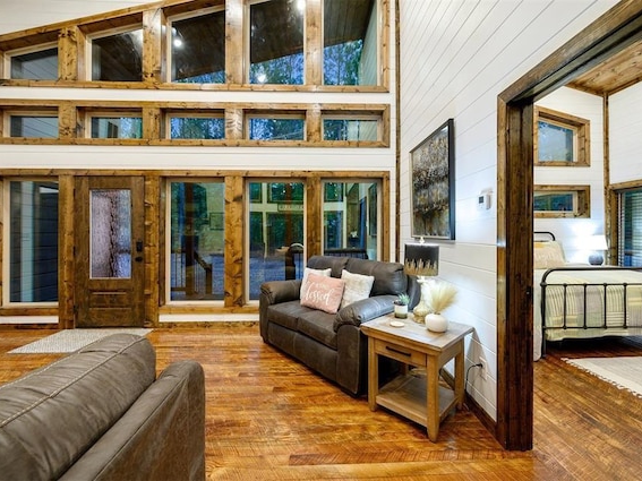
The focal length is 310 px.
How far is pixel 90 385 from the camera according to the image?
87 cm

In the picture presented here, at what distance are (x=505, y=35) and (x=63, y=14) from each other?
554 cm

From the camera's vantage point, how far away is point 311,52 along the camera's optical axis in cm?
437

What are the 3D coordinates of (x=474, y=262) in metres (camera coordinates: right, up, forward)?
(1.14, -0.16, 2.26)

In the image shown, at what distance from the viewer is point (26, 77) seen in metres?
4.42

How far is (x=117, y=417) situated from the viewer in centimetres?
89

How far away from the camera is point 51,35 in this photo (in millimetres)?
4284

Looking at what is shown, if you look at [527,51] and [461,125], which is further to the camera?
[461,125]

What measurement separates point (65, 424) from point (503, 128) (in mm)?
2358

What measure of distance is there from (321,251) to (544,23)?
3.30 m

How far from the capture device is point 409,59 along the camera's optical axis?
3.78 meters

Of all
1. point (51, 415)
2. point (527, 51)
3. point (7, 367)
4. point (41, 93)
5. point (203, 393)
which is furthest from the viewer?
point (41, 93)

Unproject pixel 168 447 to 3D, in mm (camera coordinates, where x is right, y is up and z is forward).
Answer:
(-500, -678, 1004)

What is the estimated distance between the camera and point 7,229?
14.0ft

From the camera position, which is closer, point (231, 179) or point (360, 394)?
point (360, 394)

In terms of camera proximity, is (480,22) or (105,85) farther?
(105,85)

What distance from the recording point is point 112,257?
4.19 metres

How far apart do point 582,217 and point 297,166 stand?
491 cm

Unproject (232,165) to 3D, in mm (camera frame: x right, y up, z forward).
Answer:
(-1226, 1038, 4257)

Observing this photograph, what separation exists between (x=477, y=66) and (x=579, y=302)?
269 cm

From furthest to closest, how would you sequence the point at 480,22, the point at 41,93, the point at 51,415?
the point at 41,93, the point at 480,22, the point at 51,415

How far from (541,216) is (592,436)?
4.11 meters

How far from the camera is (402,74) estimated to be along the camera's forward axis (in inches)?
161
